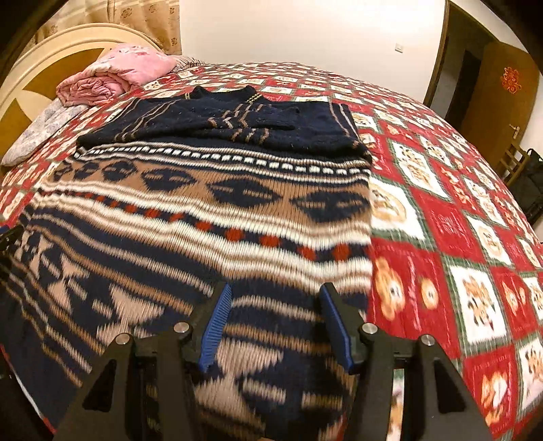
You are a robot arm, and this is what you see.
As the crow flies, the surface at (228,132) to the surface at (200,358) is twenty-four centimetres.
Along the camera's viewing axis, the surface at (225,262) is thirteen centimetres out.
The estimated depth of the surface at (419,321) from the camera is eleven centimetres.
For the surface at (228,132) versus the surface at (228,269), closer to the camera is the surface at (228,269).
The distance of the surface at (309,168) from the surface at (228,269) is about thirteen centimetres.
